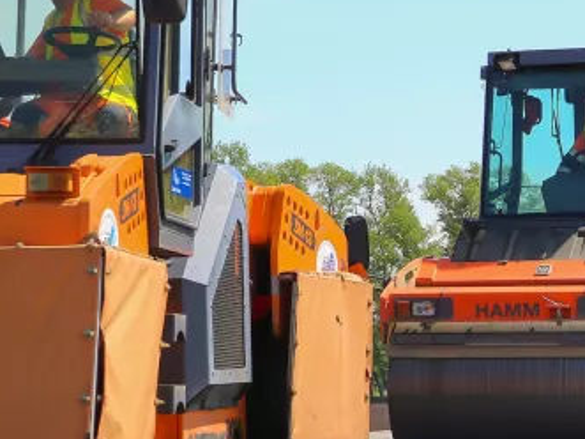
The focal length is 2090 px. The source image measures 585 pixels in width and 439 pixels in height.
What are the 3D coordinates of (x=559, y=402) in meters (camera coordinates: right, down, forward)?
(1.92, 1.31, 14.98)

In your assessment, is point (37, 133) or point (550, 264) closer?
point (37, 133)

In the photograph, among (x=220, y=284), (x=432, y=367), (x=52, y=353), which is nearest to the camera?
(x=52, y=353)

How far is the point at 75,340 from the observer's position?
30.5 ft

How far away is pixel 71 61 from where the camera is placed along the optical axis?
34.8 feet

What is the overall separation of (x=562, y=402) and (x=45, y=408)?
6.45 metres

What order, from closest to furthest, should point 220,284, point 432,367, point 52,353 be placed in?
1. point 52,353
2. point 220,284
3. point 432,367

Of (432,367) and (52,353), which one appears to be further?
(432,367)

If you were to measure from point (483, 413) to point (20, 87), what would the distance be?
5.82m

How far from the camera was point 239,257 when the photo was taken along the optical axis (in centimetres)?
1181

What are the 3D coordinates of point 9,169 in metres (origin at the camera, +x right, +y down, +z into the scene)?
(-1.39, -0.25, 10.33)

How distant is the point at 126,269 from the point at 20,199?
1.91 feet

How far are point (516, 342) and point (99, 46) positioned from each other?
5489mm

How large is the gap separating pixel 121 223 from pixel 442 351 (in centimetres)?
581

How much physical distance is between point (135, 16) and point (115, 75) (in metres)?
0.34

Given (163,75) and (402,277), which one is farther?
(402,277)

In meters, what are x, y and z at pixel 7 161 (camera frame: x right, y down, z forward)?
(-1.41, -0.28, 10.36)

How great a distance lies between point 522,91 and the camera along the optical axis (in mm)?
17155

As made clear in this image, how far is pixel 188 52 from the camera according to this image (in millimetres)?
11138

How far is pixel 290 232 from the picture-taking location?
12.6 metres

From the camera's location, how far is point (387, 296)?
15.6 m

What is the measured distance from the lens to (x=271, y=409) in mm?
12387

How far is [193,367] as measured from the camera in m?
10.9
